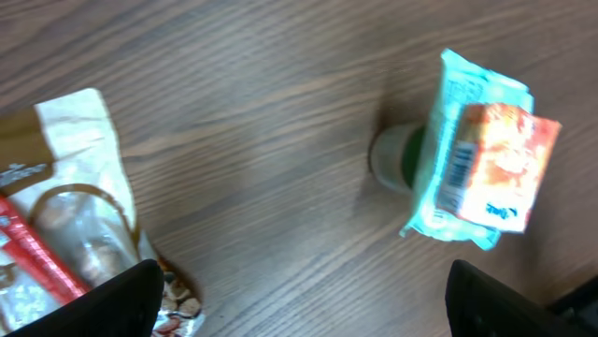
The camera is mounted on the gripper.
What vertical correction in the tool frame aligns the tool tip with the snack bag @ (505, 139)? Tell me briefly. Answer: You need 0.006 m up.
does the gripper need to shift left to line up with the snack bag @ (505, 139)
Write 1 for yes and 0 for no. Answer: 0
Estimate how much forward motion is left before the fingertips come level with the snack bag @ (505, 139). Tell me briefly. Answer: About 0.106 m along the axis.
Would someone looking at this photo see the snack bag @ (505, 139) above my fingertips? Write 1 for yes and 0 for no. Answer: 1.
